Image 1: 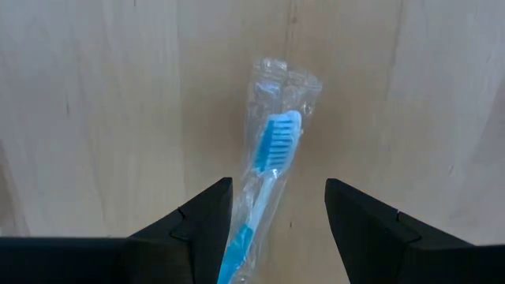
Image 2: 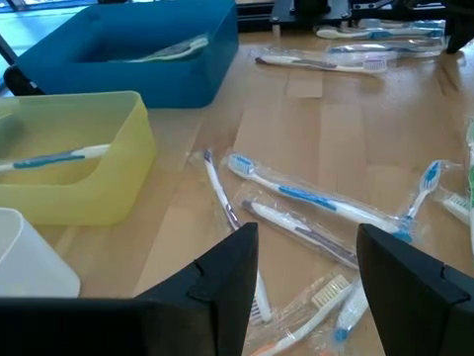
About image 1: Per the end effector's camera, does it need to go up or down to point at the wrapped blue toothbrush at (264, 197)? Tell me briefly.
Down, in the image.

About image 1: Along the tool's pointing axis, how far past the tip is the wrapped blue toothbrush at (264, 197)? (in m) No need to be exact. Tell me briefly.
0.02 m ahead.

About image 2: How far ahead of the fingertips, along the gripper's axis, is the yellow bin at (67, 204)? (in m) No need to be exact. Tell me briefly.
About 0.15 m, forward only.

